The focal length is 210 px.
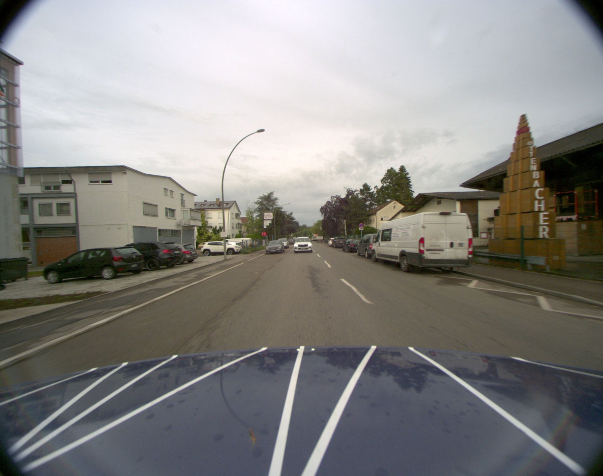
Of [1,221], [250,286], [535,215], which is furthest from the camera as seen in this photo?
[1,221]

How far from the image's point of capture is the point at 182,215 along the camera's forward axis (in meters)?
31.5

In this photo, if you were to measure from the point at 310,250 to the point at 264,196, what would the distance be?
40.2 m

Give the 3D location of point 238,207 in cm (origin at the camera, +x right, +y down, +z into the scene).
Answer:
(-1885, -963, 6253)

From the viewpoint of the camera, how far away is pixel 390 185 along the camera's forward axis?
6473 centimetres

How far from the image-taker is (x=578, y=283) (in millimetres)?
6323

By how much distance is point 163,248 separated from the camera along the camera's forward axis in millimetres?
12332

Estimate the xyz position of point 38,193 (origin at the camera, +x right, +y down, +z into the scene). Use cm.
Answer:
(-2668, -477, 2141)

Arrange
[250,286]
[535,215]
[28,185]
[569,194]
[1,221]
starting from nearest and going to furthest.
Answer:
[250,286], [535,215], [1,221], [569,194], [28,185]

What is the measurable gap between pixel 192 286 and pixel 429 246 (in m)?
9.13

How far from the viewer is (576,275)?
7540 mm

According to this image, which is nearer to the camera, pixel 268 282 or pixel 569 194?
pixel 268 282

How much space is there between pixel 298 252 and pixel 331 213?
41250 mm

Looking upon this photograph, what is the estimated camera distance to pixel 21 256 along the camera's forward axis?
483 inches

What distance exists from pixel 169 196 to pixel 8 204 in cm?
1733

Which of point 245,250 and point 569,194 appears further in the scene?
point 245,250

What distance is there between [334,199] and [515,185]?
53.9 meters

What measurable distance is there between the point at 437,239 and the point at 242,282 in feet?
25.3

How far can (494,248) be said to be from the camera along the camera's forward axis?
390 inches

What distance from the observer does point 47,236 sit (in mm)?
21761

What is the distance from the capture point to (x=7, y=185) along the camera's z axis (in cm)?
1178

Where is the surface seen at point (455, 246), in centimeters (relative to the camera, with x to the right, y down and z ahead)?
(582, 22, 805)

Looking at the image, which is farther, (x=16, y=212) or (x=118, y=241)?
(x=118, y=241)
